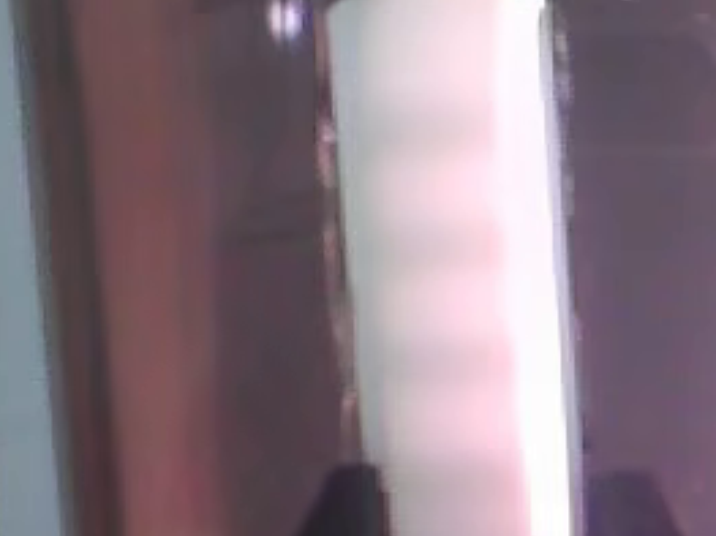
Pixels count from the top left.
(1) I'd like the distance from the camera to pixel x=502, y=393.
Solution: 97 millimetres
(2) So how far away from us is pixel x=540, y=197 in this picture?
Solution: 97 millimetres
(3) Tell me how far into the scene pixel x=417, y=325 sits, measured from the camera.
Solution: 98 millimetres
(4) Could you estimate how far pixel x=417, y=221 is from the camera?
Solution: 97 millimetres
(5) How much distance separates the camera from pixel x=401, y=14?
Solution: 96 millimetres
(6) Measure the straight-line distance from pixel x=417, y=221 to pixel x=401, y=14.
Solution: 15 millimetres
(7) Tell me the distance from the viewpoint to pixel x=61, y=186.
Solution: 143 millimetres
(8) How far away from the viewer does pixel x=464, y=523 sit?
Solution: 99 millimetres
